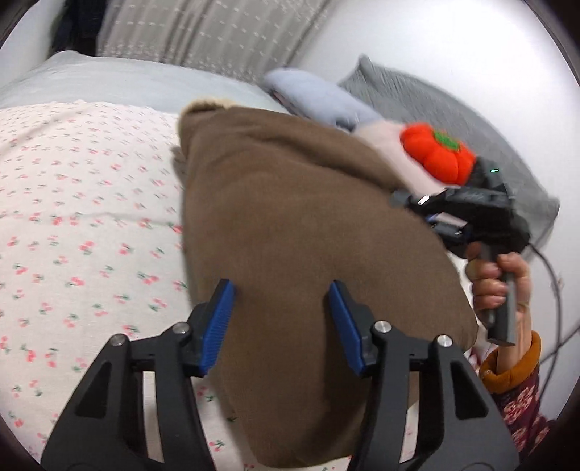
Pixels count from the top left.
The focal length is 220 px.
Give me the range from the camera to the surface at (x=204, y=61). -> 1.531m
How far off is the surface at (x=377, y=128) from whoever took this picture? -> 0.833m
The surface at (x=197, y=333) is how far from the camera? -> 0.073m
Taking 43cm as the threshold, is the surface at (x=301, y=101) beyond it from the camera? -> yes
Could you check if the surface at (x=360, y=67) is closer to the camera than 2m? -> yes
